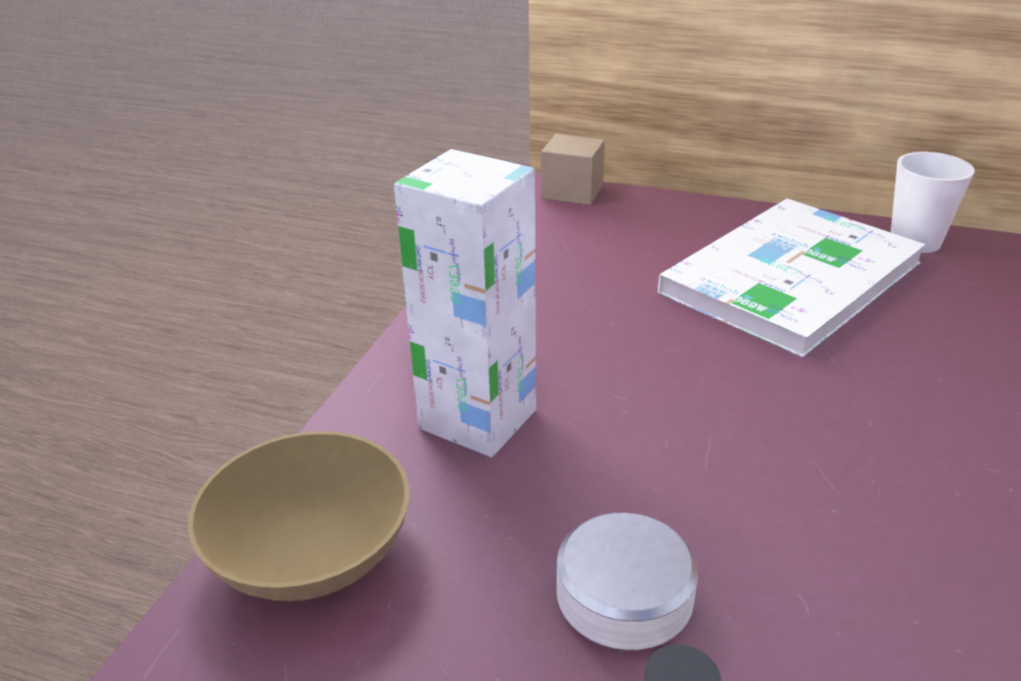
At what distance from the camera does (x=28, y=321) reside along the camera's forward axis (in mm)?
2145

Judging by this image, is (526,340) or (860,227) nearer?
(526,340)

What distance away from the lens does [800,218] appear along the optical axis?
94.0 cm

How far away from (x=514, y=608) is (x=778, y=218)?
0.56m

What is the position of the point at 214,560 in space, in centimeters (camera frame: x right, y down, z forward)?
(-18.5, 13.7, 55.5)

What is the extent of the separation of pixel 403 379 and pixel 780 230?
43.0 centimetres

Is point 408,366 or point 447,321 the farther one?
point 408,366

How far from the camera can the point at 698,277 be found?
0.84m

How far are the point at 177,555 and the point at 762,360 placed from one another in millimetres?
1143

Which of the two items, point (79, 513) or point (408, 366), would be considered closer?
point (408, 366)

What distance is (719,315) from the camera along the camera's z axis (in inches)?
32.22

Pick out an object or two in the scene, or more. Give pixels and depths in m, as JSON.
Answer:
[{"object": "book", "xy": [791, 274], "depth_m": 0.843}, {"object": "can", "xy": [626, 580], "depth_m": 0.525}]

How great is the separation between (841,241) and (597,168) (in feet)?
0.93

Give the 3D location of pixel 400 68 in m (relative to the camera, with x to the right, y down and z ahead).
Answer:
(-0.464, -1.144, 3.735)

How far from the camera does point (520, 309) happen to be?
638 millimetres

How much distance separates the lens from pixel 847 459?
2.164 feet

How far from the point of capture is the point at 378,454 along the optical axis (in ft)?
2.01

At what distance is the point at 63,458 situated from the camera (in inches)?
68.10
